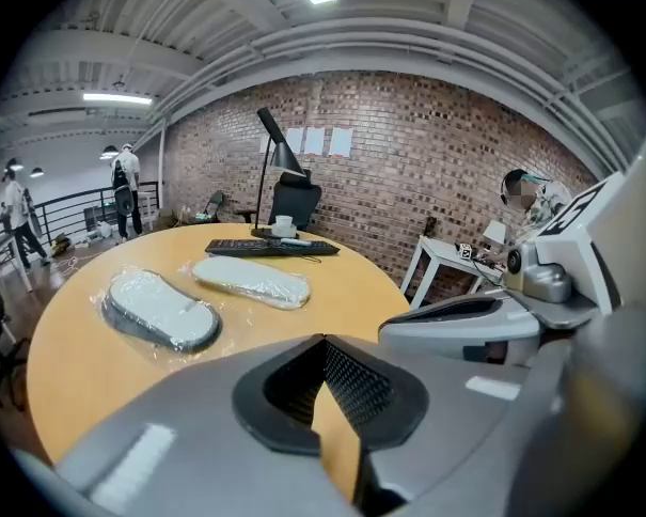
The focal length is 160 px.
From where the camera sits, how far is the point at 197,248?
1.529ft

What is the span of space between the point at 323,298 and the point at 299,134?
1.95 metres

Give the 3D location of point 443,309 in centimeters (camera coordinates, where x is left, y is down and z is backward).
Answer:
(-8.9, 3.7, -9.9)

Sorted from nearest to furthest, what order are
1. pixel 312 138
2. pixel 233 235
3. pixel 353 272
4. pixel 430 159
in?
pixel 353 272, pixel 233 235, pixel 430 159, pixel 312 138

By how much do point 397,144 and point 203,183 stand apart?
3.06 m

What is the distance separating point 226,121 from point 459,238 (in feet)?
11.44

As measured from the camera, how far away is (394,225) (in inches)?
61.07

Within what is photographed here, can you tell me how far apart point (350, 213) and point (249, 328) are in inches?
63.23

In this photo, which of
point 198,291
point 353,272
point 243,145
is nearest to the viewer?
point 198,291

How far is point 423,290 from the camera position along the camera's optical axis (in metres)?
1.08

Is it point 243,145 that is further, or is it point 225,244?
point 243,145

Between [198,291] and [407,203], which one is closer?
[198,291]

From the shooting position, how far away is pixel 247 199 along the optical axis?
209.2 centimetres

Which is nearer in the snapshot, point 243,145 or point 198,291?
point 198,291

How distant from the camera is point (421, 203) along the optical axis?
1.39 m

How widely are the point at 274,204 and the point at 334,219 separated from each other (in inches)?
25.97

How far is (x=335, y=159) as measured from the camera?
60.48 inches

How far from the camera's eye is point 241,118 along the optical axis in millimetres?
1717

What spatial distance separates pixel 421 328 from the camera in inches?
3.52

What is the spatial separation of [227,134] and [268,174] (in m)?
1.12

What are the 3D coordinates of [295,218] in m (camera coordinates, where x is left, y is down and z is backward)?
(0.259, -0.375, -1.465)

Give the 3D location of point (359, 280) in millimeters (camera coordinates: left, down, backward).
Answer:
(-106, 64, -460)

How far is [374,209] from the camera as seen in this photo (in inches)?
62.02
